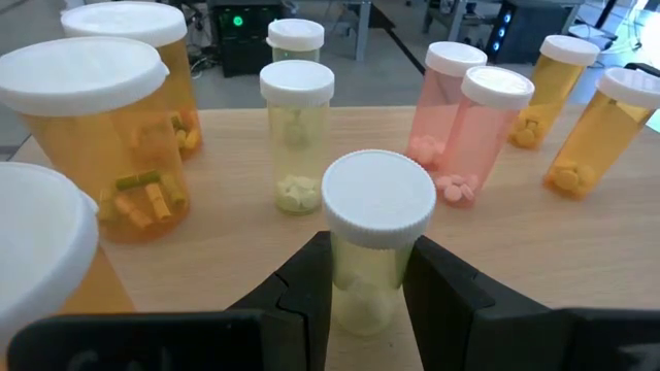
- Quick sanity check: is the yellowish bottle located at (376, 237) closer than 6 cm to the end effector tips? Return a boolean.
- true
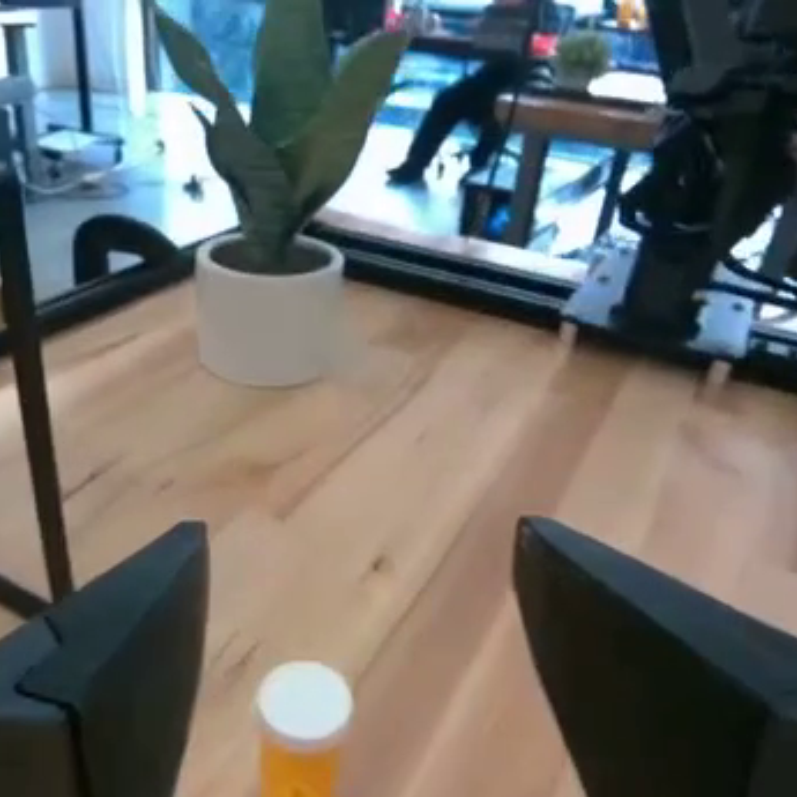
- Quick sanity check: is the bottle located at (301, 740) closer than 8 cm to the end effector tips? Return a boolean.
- false
